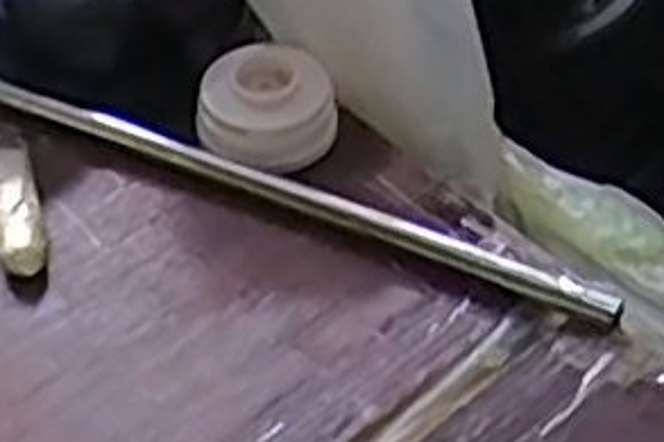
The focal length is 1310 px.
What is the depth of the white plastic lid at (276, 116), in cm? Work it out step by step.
Opposite edges: (196, 108), (337, 108)
True size ≈ 6.8 cm
Apparent size = 337 − 196 = 141 px
Distance = focal length × true size ÷ apparent size = 1310 × 6.8 ÷ 141 = 63.2 cm
